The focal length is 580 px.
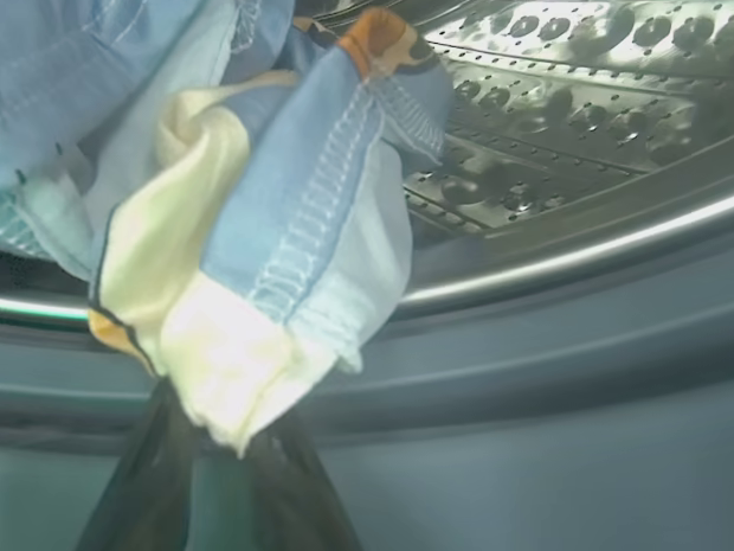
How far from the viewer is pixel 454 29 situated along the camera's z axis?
12.30 inches

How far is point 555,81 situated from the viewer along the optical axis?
274mm

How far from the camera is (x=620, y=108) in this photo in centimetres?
25.3

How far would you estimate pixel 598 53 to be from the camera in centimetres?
26.7

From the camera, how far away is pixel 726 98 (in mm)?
228

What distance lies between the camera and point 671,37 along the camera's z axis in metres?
0.248

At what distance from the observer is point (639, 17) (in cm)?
25.9

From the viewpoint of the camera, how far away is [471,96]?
29.5cm

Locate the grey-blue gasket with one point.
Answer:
(663, 345)
